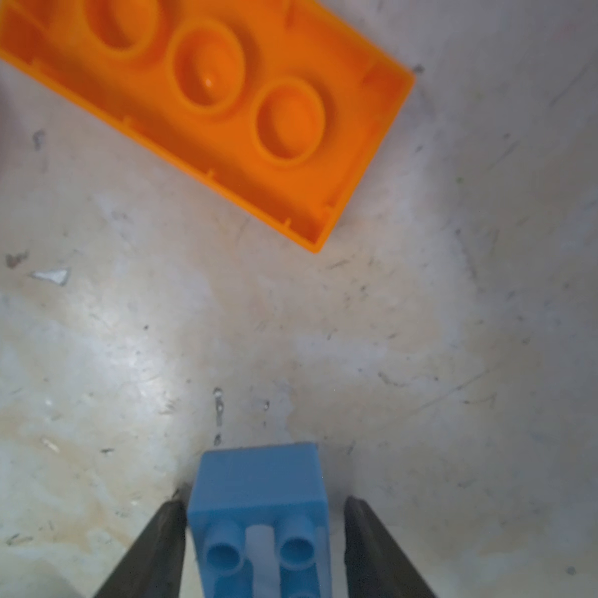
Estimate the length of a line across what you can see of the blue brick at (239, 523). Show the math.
Physical size ~ 3.1 cm
Edges: (190, 525), (327, 520)
Apparent size = sqrt((327 - 190)**2 + (525 - 520)**2) = 137 px
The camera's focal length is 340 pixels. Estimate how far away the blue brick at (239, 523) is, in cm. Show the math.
Depth = focal length * physical size / apparent size = 340 * 3.1 / 137 = 7.7 cm
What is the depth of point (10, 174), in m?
0.07
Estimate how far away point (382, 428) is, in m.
0.09
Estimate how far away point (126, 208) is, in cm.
7.5
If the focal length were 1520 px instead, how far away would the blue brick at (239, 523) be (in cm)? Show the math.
Depth = focal length * physical size / apparent size = 1520 * 3.1 / 137 = 34.4 cm
